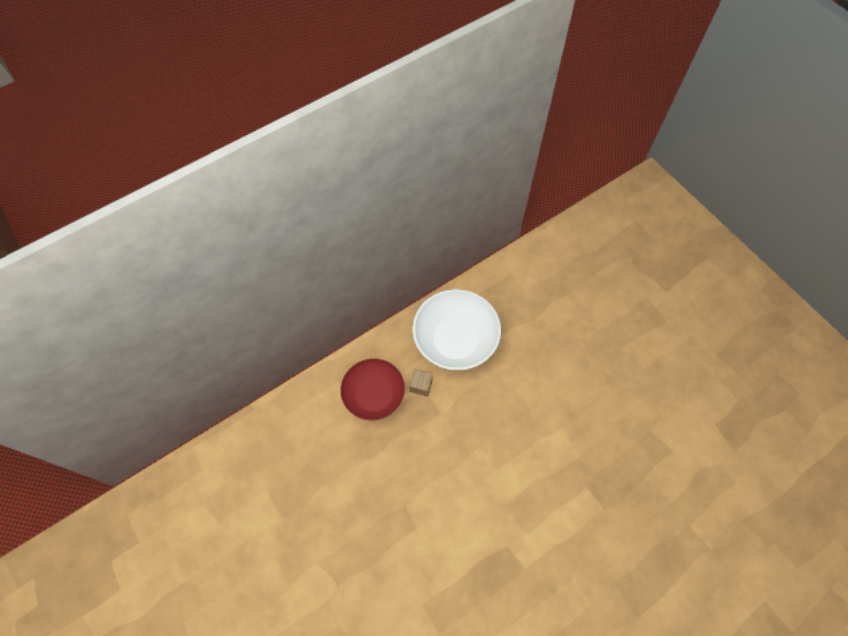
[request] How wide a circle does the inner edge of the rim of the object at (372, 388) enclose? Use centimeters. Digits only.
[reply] 12
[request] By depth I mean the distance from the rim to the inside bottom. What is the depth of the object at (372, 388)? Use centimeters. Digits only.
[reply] 3
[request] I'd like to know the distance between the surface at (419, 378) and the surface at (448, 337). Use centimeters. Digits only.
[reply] 12
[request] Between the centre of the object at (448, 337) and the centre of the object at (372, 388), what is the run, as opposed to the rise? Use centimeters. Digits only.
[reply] 20
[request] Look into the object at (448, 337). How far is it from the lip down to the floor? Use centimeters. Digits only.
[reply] 5
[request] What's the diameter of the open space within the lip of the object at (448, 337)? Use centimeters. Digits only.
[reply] 16
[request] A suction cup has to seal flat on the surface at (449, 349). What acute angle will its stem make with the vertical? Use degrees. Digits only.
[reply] 1
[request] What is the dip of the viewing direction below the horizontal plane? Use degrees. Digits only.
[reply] 65
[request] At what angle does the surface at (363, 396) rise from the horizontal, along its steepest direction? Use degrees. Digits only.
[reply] 1
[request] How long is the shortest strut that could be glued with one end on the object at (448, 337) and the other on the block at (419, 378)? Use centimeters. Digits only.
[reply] 2
